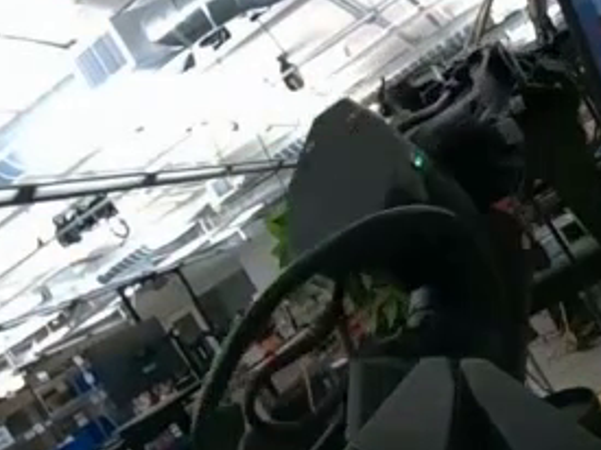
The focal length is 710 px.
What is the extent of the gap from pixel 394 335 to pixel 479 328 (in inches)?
1.46

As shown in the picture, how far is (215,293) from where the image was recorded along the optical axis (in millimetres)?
4955

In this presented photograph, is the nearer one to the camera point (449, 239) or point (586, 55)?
point (449, 239)

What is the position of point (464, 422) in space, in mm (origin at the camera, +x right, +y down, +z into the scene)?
(20, 24, 84)

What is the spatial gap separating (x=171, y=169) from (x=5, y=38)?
1.44 meters

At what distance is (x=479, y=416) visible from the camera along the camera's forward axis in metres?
0.08

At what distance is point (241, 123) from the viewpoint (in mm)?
4965

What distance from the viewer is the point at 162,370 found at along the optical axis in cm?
468.0

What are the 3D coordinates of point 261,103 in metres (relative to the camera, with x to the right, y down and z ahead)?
(-0.248, -0.822, 4.962)

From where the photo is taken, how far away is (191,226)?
509.3 cm

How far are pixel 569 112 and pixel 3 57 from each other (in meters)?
3.76

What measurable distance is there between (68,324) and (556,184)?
15.644 ft

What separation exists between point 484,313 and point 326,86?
15.727 ft

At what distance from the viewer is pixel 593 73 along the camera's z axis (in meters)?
1.10

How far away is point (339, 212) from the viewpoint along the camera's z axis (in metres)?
0.27

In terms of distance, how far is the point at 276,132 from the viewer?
498.0 cm

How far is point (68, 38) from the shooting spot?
13.005 feet

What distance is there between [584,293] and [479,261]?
981 millimetres

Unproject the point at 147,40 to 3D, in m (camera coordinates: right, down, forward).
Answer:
(-0.763, -0.939, 3.799)
